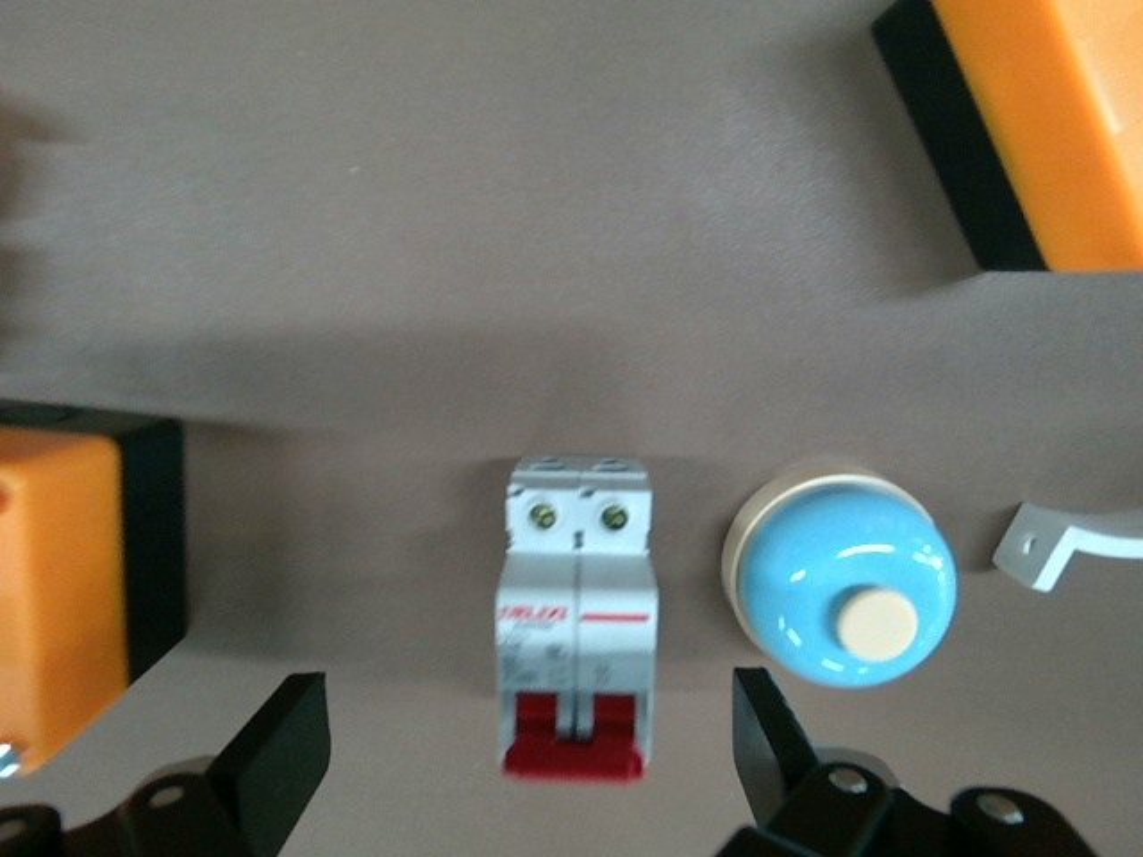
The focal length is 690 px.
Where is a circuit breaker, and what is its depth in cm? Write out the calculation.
Position in the image: (575, 616)
Edges: (495, 620), (656, 620)
Size in pixels = 656 - 495 = 161 px
Physical size ≈ 3.6 cm
Distance = focal length · physical size / size in pixels = 690 · 3.6 / 161 = 15.4 cm
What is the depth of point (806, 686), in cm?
22.8
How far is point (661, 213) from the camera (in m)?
0.20
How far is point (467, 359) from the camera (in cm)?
20.8
